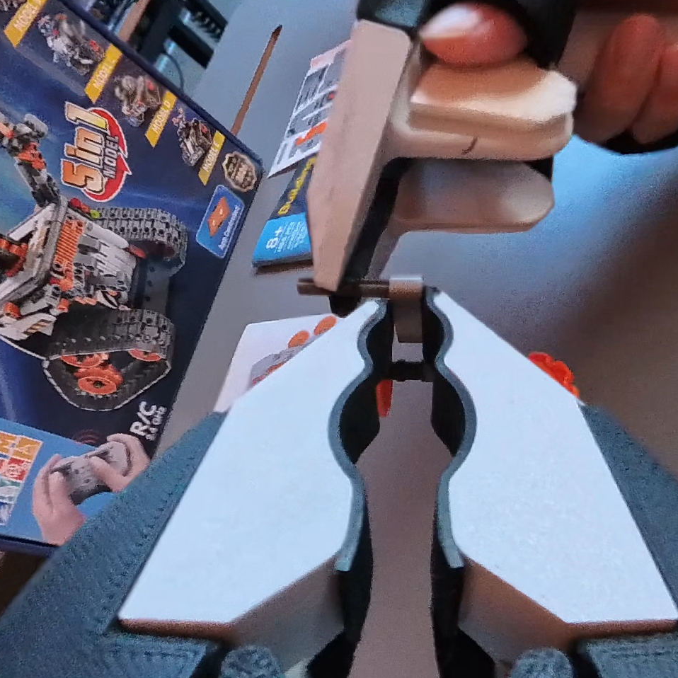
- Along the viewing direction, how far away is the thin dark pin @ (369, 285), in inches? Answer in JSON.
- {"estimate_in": 5.4}
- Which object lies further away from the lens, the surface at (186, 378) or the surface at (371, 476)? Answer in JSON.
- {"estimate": "surface at (186, 378)"}
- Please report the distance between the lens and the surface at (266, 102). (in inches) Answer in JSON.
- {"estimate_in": 22.1}
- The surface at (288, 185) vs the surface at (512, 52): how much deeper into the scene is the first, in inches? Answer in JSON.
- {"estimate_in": 11.4}
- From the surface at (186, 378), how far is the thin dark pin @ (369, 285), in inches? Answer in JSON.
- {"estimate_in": 12.0}
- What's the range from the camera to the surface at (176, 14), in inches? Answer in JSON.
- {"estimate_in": 81.6}
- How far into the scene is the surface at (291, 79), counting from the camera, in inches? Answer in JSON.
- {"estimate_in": 21.2}
